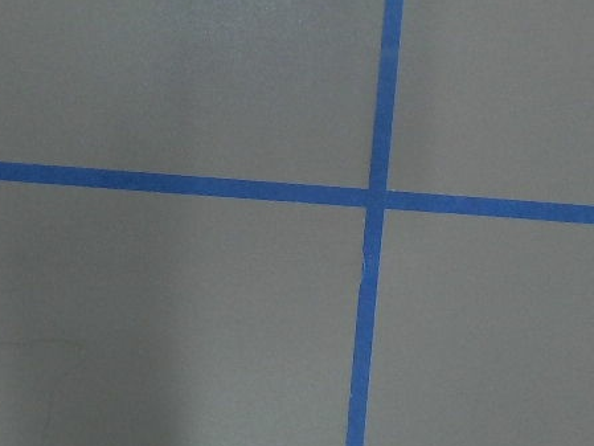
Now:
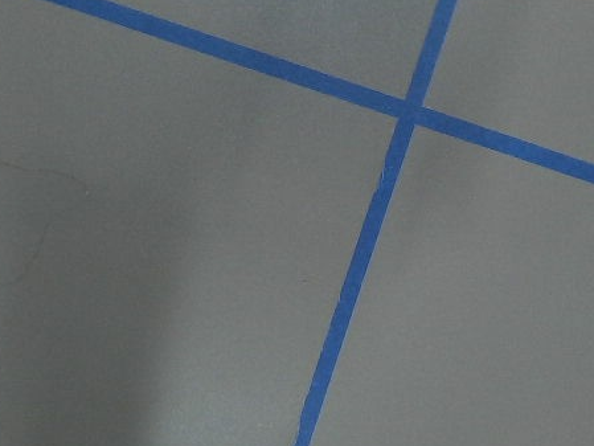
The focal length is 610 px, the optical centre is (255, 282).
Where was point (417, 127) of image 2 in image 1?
[387, 211]
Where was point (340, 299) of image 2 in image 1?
[352, 393]
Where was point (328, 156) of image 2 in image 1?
[308, 260]
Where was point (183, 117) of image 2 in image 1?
[159, 257]
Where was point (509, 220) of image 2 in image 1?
[499, 277]
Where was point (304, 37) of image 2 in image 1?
[257, 153]
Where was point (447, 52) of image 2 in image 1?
[398, 132]
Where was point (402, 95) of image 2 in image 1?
[365, 185]
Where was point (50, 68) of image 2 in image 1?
[22, 242]
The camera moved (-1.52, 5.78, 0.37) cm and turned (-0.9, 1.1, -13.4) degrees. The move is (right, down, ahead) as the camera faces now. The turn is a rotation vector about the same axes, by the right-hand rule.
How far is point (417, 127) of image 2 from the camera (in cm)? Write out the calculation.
Same point in image 1: (387, 211)
Lens distortion: small
With the camera's turn undone = (387, 211) rotated by (0.9, -1.1, 13.4) degrees = (389, 233)
Disparity in y = 233 - 127 = 106 px
Pixels from centre = 233 - 282 = -49 px
Depth = (focal length · move down - pixels from centre · move ahead) / disparity = (610 · 5.78 - (-49) · 0.37) / 106 = (3525.8 - (-18.13)) / 106 = 3543.93 / 106 = 33.4 cm
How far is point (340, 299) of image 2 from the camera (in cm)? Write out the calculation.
Same point in image 1: (352, 393)
Lens distortion: small
With the camera's turn undone = (352, 393) rotated by (0.9, -1.1, 13.4) degrees = (313, 401)
Disparity in y = 401 - 299 = 102 px
Pixels from centre = 401 - 282 = 119 px
Depth = (focal length · move down - pixels from centre · move ahead) / disparity = (610 · 5.78 - 119 · 0.37) / 102 = (3525.8 - 44.03) / 102 = 3481.77 / 102 = 34.1 cm
